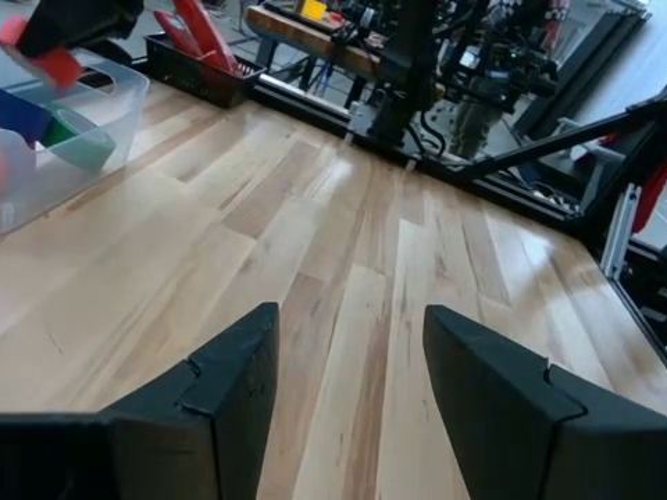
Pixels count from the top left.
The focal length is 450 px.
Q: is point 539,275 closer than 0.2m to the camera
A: No.
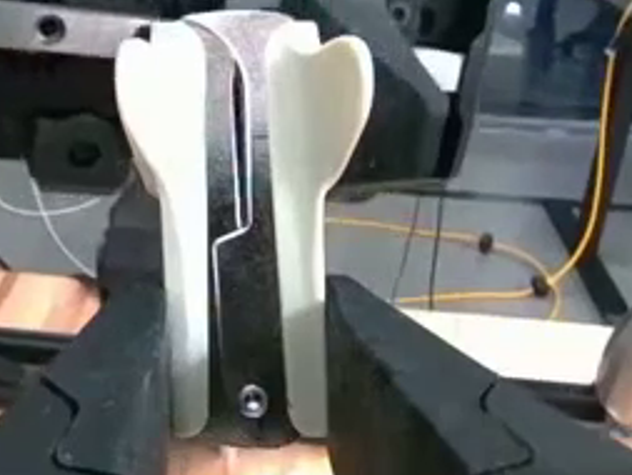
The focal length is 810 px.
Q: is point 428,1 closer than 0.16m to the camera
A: No.
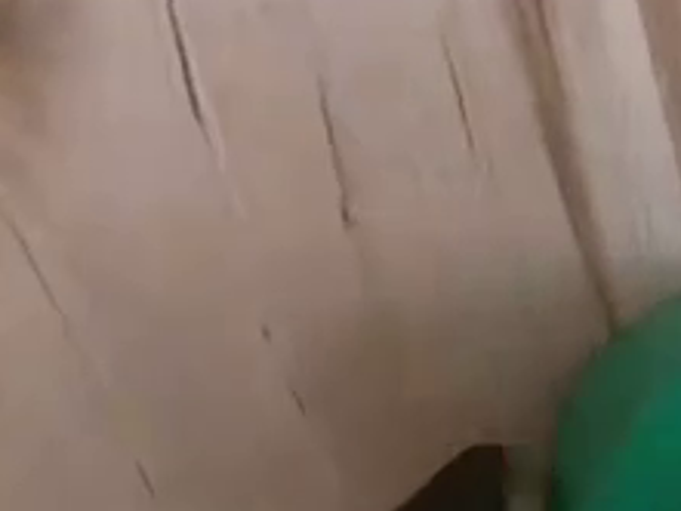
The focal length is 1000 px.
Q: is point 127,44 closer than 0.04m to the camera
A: No.
